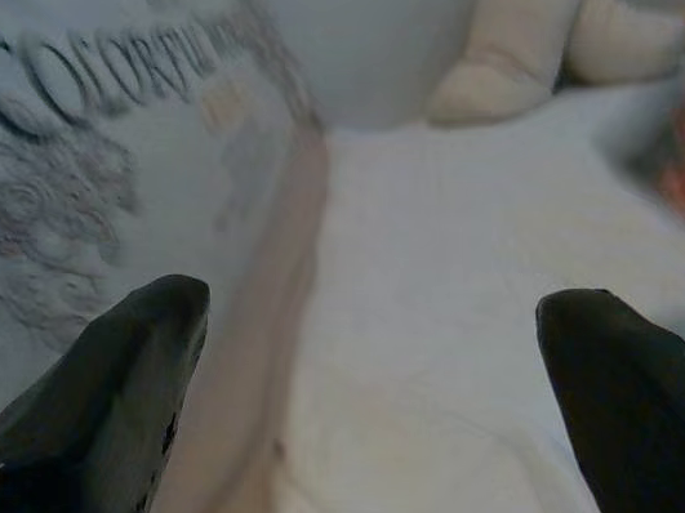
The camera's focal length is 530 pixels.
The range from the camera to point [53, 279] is 10 in.
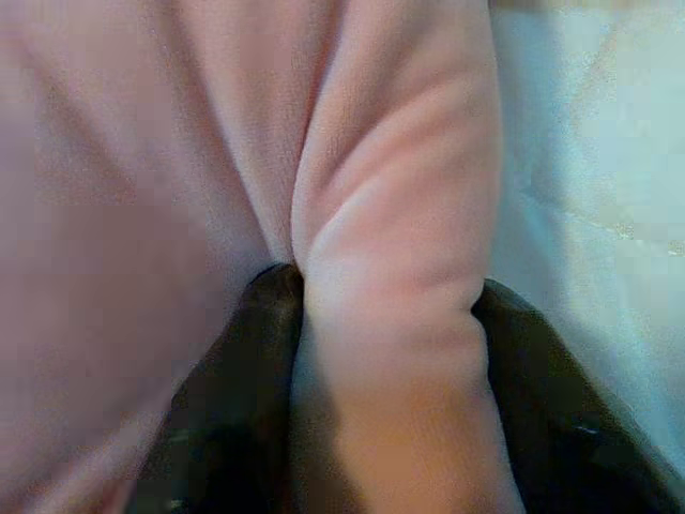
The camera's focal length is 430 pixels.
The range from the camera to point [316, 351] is 3 in.
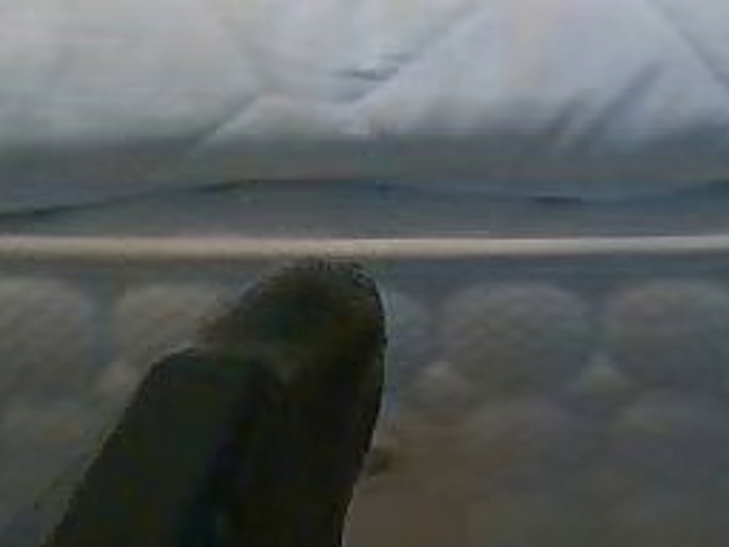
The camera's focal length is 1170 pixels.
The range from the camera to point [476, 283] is 19 in.
